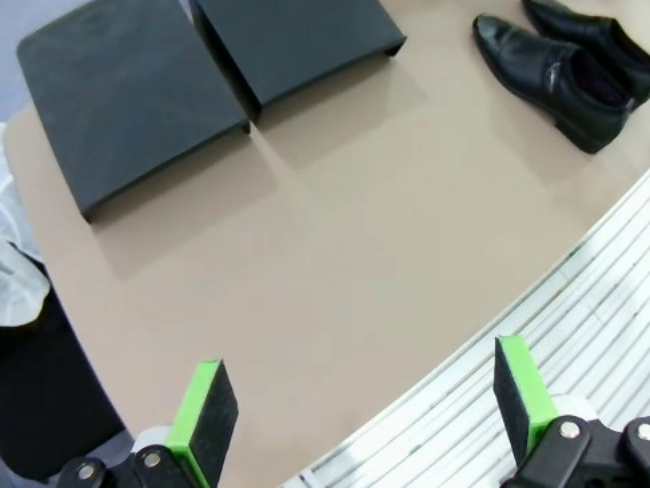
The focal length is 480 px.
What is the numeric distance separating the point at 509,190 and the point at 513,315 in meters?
0.197

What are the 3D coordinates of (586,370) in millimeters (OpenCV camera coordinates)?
(388, 194, 637)

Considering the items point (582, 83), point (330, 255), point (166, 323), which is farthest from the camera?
point (582, 83)

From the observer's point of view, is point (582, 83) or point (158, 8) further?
point (582, 83)

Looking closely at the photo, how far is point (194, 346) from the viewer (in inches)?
19.52

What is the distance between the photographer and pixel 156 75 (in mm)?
509

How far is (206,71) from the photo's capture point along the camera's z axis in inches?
20.46

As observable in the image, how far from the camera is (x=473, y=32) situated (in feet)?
2.175

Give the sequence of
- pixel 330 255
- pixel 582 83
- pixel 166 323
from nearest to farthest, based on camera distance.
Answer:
pixel 166 323 → pixel 330 255 → pixel 582 83

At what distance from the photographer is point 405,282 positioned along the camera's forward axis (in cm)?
53.1

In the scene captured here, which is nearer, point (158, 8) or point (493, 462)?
point (158, 8)

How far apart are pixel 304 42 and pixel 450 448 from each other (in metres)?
0.557

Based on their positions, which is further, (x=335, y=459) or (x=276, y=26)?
(x=335, y=459)

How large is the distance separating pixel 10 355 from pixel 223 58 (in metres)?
0.879

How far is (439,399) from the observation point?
2.042 feet

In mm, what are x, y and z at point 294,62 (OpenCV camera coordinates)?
(-38, -215, 546)

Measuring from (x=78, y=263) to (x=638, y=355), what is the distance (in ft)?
2.659

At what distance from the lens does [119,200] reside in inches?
21.56

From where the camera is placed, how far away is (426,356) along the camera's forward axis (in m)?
0.503

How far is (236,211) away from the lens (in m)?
0.550

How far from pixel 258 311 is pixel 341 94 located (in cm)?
30.1

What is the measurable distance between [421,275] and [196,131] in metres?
0.295

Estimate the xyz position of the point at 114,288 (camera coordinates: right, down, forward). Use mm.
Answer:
(-238, 52, 511)
